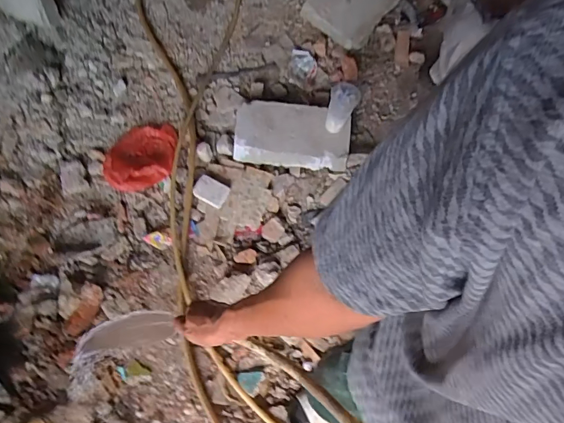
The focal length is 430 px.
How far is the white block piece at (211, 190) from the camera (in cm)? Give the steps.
Endpoints: (195, 183), (227, 200)
Physical size ≈ 11.6 cm
Apparent size = √((227 - 195)² + (200 - 183)²) = 36 px
Distance from the camera = focal length × physical size / apparent size = 430 × 11.6 / 36 = 138.6 cm
